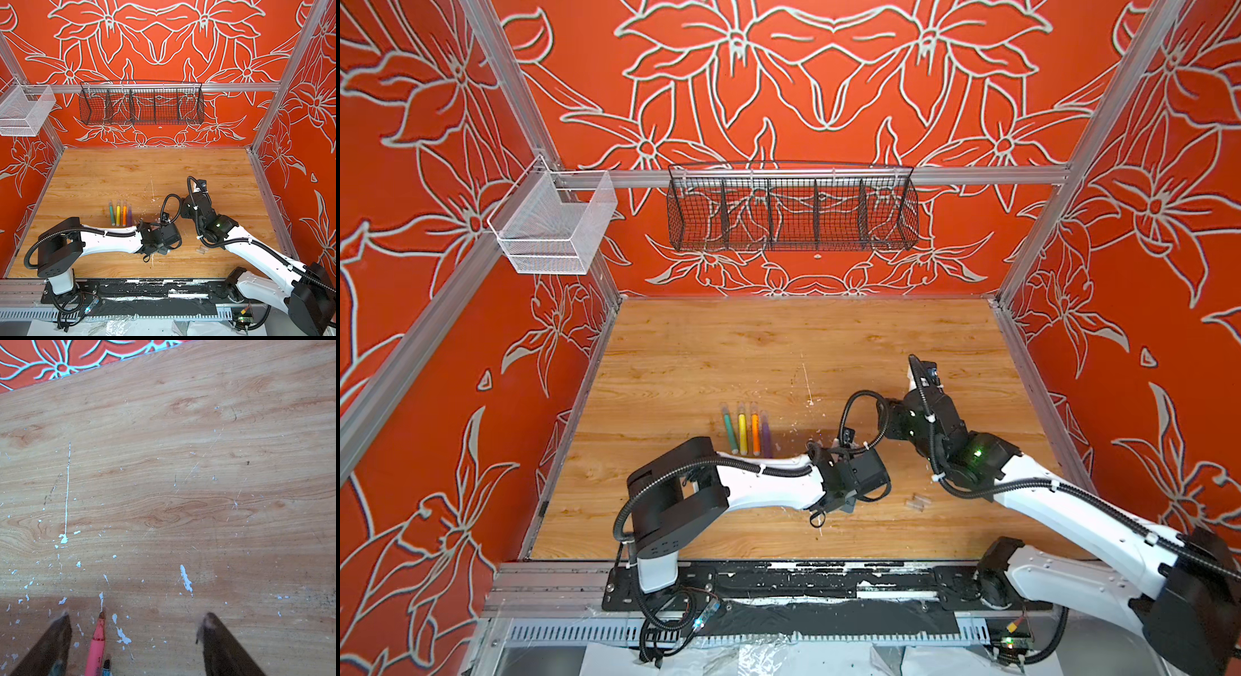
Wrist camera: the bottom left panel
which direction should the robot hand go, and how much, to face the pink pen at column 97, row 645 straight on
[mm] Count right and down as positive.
[-40, 144]
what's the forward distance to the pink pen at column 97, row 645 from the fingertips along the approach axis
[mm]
80
